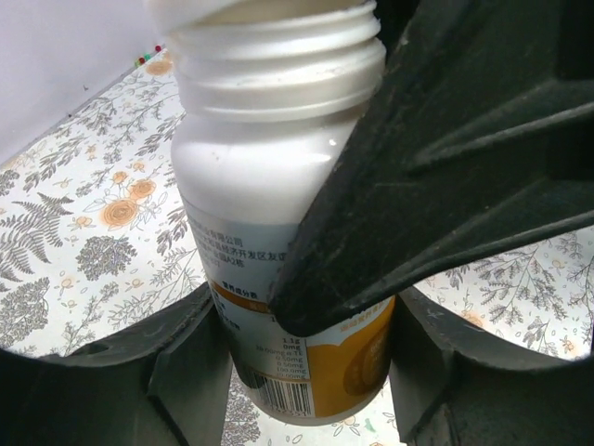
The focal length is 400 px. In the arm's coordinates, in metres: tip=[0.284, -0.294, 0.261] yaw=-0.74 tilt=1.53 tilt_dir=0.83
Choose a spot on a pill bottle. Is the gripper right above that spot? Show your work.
Pill bottle: at (277, 59)
Spot straight below the gripper: (307, 423)
Gap right in the picture ≈ -0.006 m
Gap up in the picture ≈ -0.019 m (measured in the arm's xy plane; from this camera angle, the point appears above the landing spot)
Picture right, in the arm's axes = (cos(yaw), sin(yaw)) = (cos(-0.74), sin(-0.74)) = (0.738, -0.674)
Picture up, in the arm's axes = (-sin(yaw), cos(yaw)) = (0.674, 0.738)
Move = gap right × picture right + gap up × picture up = -0.006 × (0.738, -0.674) + (-0.019) × (0.674, 0.738) = (-0.017, -0.010) m
New position = tip + move = (0.284, -0.294) + (-0.017, -0.010) = (0.267, -0.304) m
Length of the move = √((-0.017)² + (-0.010)²) = 0.01972 m
Lined up (within 0.02 m)? 0.01972 < 0.02, so yes
